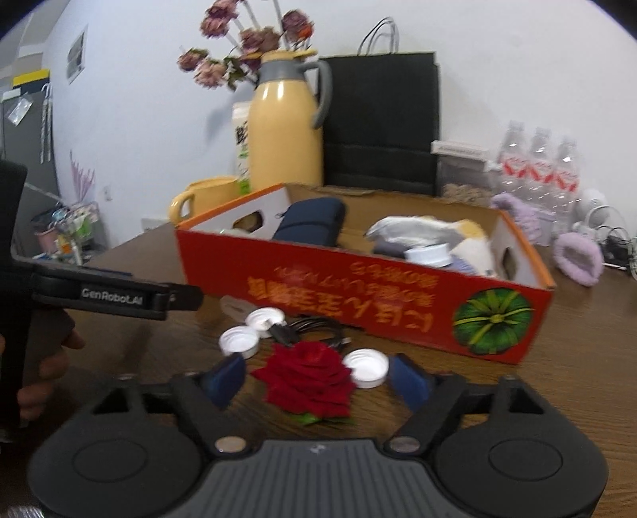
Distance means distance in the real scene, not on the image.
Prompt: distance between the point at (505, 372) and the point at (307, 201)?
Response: Straight line: 25.7 centimetres.

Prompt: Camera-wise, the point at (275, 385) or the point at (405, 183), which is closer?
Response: The point at (275, 385) sits closer.

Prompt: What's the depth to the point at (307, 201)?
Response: About 31.8 centimetres from the camera.

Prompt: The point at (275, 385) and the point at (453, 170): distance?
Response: It comes to 48.1 centimetres.

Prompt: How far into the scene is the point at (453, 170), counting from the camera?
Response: 46.0 centimetres.

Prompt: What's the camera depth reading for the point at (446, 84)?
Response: I'd say 48.0 centimetres.

